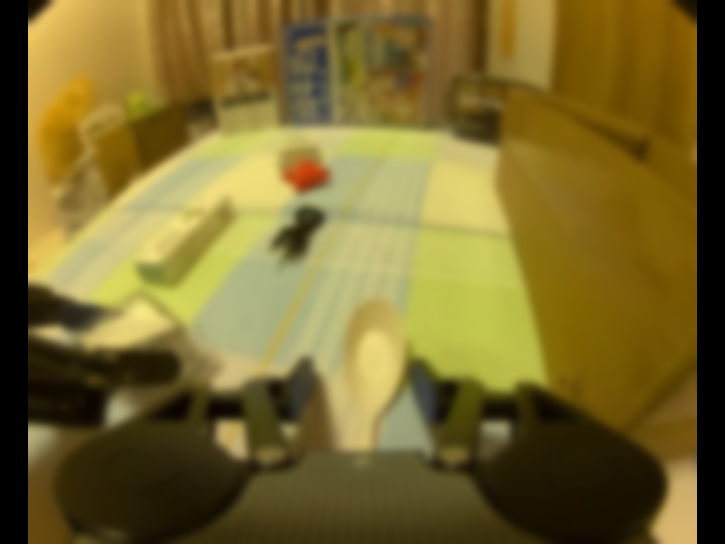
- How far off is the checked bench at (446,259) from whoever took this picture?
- About 247 mm
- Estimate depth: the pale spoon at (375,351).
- About 152 mm
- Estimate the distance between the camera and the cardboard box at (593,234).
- About 116 mm
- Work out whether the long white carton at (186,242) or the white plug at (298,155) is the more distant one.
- The white plug
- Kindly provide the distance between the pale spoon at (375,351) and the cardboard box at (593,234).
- About 122 mm
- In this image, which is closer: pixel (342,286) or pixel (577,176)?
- Pixel (577,176)
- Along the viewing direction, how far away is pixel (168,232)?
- About 247 mm
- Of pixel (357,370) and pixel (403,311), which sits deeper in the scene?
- Pixel (403,311)
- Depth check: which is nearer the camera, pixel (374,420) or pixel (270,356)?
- Pixel (374,420)
